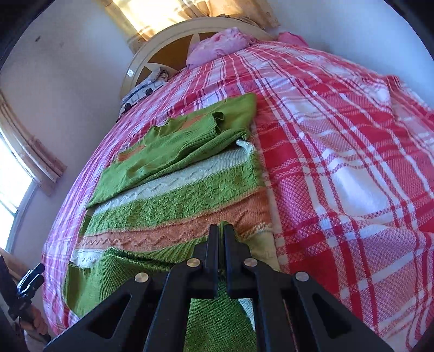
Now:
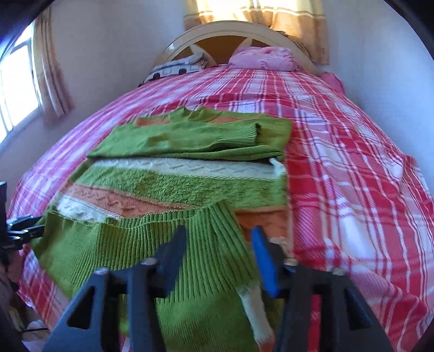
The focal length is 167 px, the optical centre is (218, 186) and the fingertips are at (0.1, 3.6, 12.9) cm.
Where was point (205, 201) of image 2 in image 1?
[184, 211]
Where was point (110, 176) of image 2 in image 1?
[106, 219]
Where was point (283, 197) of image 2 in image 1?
[256, 177]
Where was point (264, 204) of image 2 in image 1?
[237, 193]
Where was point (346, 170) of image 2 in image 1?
[325, 117]
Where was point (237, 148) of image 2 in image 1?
[201, 145]
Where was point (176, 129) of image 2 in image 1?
[150, 151]
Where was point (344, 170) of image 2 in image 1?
[323, 118]
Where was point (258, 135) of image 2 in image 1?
[221, 123]
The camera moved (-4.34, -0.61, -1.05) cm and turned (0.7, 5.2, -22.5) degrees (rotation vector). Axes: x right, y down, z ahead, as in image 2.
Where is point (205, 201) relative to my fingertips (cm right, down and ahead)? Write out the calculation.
Match in image 1: (184, 211)
Lens distortion: small
Corrected for the turn = (184, 211) rotated by (-0.7, -5.2, 22.5) degrees = (161, 195)
Shift in x = 161 - 205 = -44 px
Pixels from centre = 161 - 218 = -57 px
Depth = (focal length · move right - pixels from centre · move ahead) / shift = (167 · (-4.34) - (-57) · (-1.05)) / (-44) = (-724.78 - 59.85) / (-44) = -784.63 / (-44) = 17.8 cm
Right of the camera = (x - centre x) · depth / focal length = (205 - 218) · 17.8 / 167 = -1.4 cm
Down from the camera = (y - centre y) · depth / focal length = (201 - 186) · 17.8 / 167 = 1.6 cm
Offset = (right, down, depth) - fingertips = (-1.4, 1.6, 17.8) - (0.1, 3.6, 12.9) = (-1.5, -2.0, 4.9) cm
Between the fingers? no
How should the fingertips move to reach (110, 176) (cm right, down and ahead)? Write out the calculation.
Match in image 1: (106, 219)
Lens distortion: too large to triangulate
Estimated depth ≈ 22.6 cm
Right of the camera ≈ -17.3 cm
Down from the camera ≈ -1.5 cm
Offset = (right, down, depth) - fingertips = (-17.3, -1.5, 22.6) - (0.1, 3.6, 12.9) = (-17.4, -5.1, 9.7) cm
Between the fingers? no
